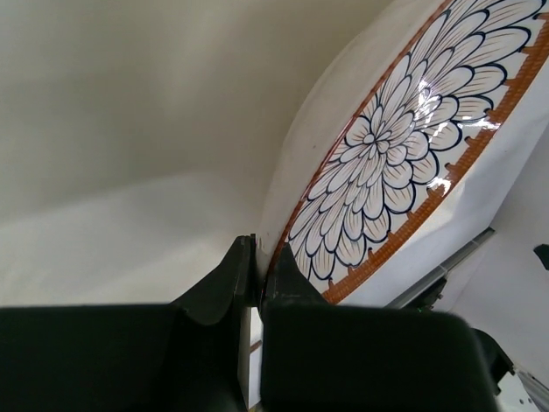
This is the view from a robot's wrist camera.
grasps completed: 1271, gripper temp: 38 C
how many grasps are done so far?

1271 grasps

Does the gap between the lens and the plate near (x=407, y=144) exceed 50 centimetres?

nope

Find the distance between the plate near (x=407, y=144) and point (x=177, y=219).

approx. 14.4 centimetres

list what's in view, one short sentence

A dark gripper, a flower-patterned plate, a plain pale surface, and some grey and black items at the lower right.

Is point (x=185, y=108) less than 10 centimetres away from where the picture was taken?

nope

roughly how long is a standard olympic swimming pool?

50 metres

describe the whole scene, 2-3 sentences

A dark two-fingered gripper at the bottom is at the edge of a glossy dish with a petal pattern and an orange-brown border. A plain pale surface fills the left side. Some out-of-focus grey and black items show at the lower right.

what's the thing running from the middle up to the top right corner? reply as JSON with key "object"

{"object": "plate"}

